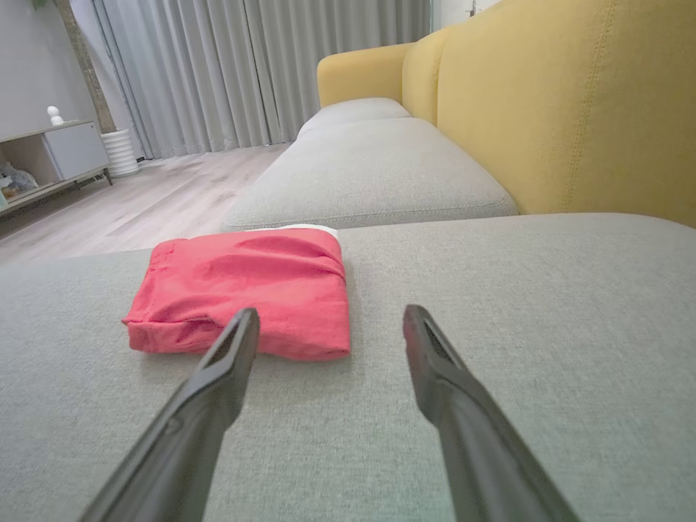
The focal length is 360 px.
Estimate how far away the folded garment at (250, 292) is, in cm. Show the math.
True size ≈ 16.2 cm
Endpoints: (137, 292), (347, 292)
Apparent size = 347 - 137 = 210 px
Distance = focal length · true size / apparent size = 360 · 16.2 / 210 = 27.8 cm
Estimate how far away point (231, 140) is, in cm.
358.3
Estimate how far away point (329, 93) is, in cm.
263.3
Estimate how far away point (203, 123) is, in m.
3.530
